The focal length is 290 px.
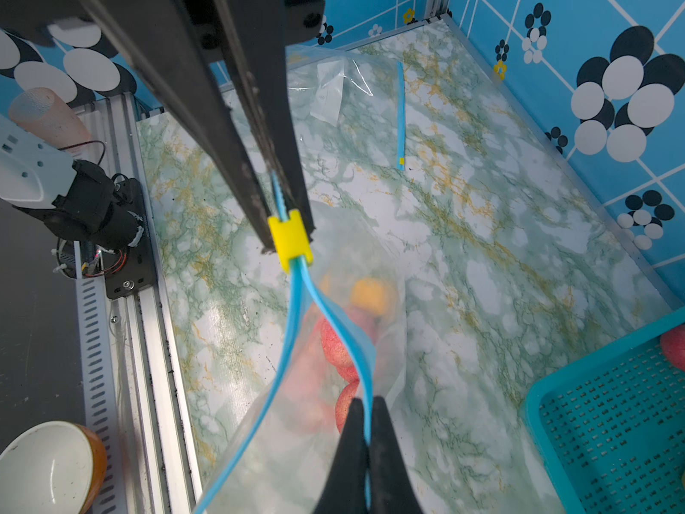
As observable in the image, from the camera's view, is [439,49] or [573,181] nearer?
[573,181]

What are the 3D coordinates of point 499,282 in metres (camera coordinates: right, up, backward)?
(0.251, -0.038, -0.447)

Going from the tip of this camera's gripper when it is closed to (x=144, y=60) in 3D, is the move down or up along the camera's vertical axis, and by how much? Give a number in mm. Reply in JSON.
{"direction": "up", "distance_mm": 90}

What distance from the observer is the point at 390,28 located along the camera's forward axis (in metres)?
0.673

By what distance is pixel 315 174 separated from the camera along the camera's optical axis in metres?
0.522

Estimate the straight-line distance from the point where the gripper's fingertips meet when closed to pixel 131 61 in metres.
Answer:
0.109

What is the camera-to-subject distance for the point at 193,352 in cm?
42.6

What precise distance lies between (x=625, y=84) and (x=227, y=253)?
2.109ft

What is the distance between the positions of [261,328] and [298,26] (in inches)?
15.12

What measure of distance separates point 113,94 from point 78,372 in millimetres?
497

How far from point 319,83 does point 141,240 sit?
43.6 centimetres

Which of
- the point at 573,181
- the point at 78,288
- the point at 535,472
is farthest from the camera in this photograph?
the point at 573,181

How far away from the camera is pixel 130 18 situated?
62 mm

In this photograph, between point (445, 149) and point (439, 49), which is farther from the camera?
point (439, 49)

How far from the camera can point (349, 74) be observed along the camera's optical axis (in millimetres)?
607

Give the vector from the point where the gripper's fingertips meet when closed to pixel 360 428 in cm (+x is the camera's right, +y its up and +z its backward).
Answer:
(0.0, 0.6, 1.8)

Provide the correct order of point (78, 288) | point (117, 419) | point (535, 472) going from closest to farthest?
point (535, 472)
point (117, 419)
point (78, 288)

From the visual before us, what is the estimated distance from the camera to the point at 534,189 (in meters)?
0.501

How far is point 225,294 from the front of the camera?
17.88 inches

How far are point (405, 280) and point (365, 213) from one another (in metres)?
0.128

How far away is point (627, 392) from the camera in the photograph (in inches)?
15.16

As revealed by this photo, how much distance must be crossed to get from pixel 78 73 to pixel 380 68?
22.72 inches

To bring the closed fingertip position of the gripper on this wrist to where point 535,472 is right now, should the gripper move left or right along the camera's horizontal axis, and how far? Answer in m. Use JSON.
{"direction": "right", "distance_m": 0.243}

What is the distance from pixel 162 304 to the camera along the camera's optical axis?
455mm

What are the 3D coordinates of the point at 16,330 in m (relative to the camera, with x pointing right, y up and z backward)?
(-0.473, -0.099, -0.445)

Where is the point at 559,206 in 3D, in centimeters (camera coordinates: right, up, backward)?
(38.5, 8.4, -48.9)

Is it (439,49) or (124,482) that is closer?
(124,482)
